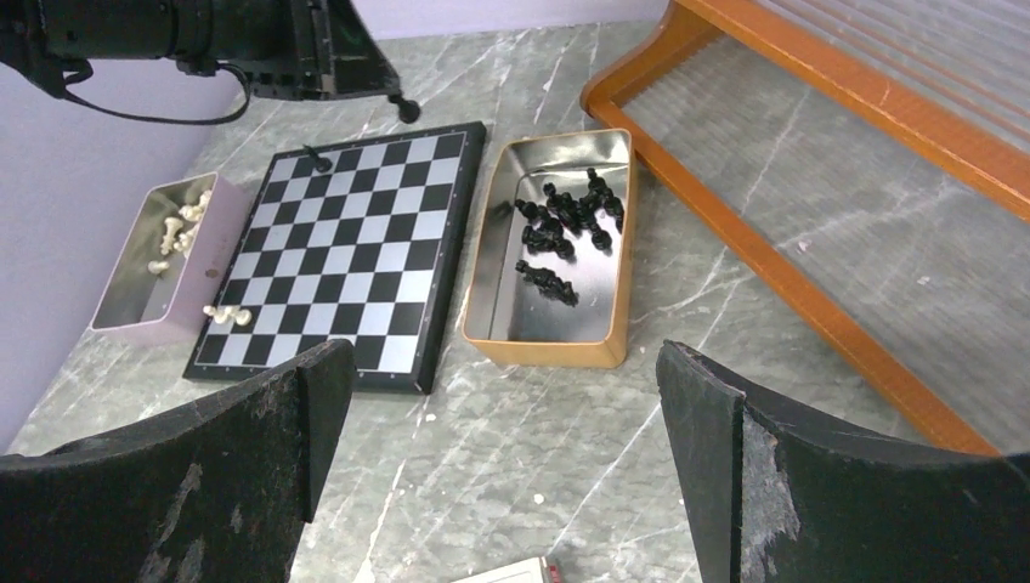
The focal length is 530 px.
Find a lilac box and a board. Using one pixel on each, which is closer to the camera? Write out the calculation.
Lilac box: pixel (130, 306), depth ≈ 60.2 cm
Board: pixel (341, 272), depth ≈ 51.3 cm
Comparison: 51.3 < 60.2
Answer: board
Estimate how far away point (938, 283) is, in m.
0.35
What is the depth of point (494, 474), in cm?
39.1
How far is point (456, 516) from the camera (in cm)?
38.8
